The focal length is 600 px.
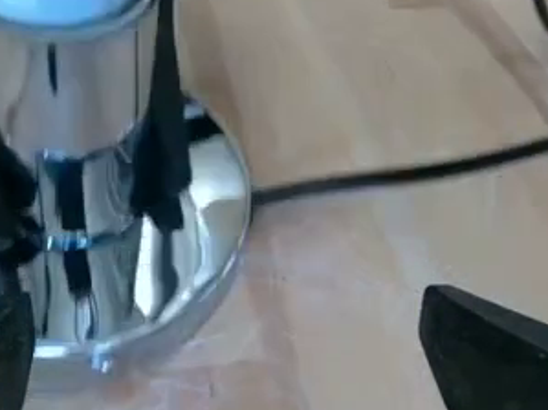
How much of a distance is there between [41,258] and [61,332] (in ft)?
0.057

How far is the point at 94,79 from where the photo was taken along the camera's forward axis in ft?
0.358

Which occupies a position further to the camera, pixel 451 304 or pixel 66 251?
pixel 66 251

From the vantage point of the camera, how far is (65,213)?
12.9 cm

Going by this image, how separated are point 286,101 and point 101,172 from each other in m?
0.097

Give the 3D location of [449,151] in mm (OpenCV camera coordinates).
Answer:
(56, -17, 206)

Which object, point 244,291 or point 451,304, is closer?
point 451,304

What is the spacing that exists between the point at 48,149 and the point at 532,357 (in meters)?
0.090

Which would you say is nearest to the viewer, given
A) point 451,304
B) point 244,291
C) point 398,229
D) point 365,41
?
point 451,304

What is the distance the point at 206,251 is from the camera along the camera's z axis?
0.152 meters

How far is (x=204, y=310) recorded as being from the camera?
0.495 feet

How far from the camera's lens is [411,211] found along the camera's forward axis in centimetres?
18.7

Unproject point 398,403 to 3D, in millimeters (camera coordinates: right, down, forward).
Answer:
(29, 48, 149)

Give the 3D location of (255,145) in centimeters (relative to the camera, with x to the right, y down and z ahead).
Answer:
(-0.6, -1.9, 19.6)

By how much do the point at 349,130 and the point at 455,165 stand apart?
35 millimetres

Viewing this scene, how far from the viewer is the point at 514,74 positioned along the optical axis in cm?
23.5

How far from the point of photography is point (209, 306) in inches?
5.98

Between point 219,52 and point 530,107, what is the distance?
11.0cm

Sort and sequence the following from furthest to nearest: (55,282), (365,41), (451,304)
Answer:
(365,41), (55,282), (451,304)

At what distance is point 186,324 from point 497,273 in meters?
0.089

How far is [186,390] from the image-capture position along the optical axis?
142 millimetres

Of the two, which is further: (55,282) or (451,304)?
(55,282)

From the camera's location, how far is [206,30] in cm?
23.0
